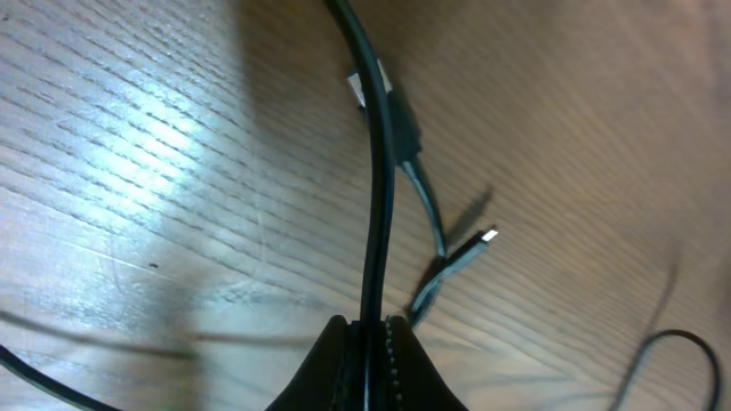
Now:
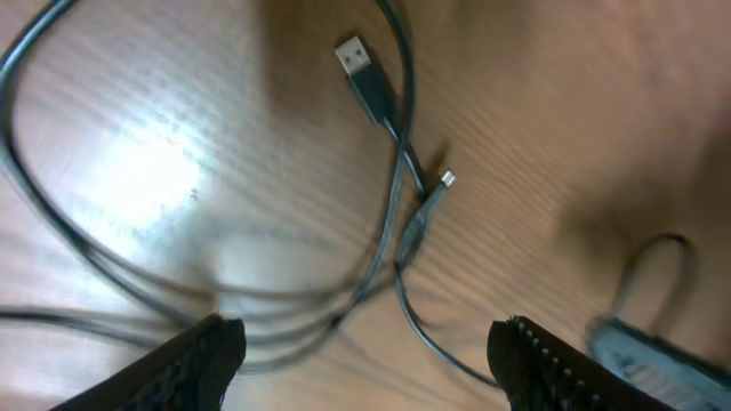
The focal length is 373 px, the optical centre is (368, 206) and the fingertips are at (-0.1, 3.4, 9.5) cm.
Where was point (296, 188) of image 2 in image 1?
[282, 250]
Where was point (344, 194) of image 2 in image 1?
[344, 254]
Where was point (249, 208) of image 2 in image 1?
[224, 274]
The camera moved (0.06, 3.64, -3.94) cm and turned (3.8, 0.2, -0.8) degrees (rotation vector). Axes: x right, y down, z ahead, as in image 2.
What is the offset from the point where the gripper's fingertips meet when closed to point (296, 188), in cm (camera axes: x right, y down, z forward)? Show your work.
In image 1: (282, 250)
Lens distortion: small
Corrected for the turn = (282, 250) rotated by (-3.8, -0.2, 0.8) degrees = (279, 274)
Disparity in y = 274 - 188 = 86 px
Pixels from centre = 274 - 206 = 68 px
Depth = (focal length * move down - pixels from centre * move ahead) / disparity = (373 * 3.64 - 68 * (-3.94)) / 86 = (1357.72 - (-267.92)) / 86 = 1625.64 / 86 = 18.9 cm
Right of the camera = (x - centre x) * depth / focal length = (296 - 368) * 18.9 / 373 = -3.6 cm
Down from the camera = (y - centre y) * depth / focal length = (188 - 206) * 18.9 / 373 = -0.9 cm
From the fingertips = (right, down, depth) - fingertips = (-3.6, -0.9, 18.9) - (-0.1, 3.4, 9.5) = (-3.5, -4.3, 9.4) cm
Is that point where the fingertips would close? no
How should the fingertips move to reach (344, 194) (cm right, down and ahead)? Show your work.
In image 1: (344, 254)
Lens distortion: small
Corrected for the turn = (344, 254) rotated by (-3.8, -0.2, 0.8) degrees = (342, 279)
Disparity in y = 279 - 194 = 85 px
Pixels from centre = 279 - 206 = 73 px
Depth = (focal length * move down - pixels from centre * move ahead) / disparity = (373 * 3.64 - 73 * (-3.94)) / 85 = (1357.72 - (-287.62)) / 85 = 1645.34 / 85 = 19.4 cm
Right of the camera = (x - centre x) * depth / focal length = (344 - 368) * 19.4 / 373 = -1.2 cm
Down from the camera = (y - centre y) * depth / focal length = (194 - 206) * 19.4 / 373 = -0.6 cm
From the fingertips = (right, down, depth) - fingertips = (-1.2, -0.6, 19.4) - (-0.1, 3.4, 9.5) = (-1.1, -4.0, 9.9) cm
Is that point where the fingertips would close? no
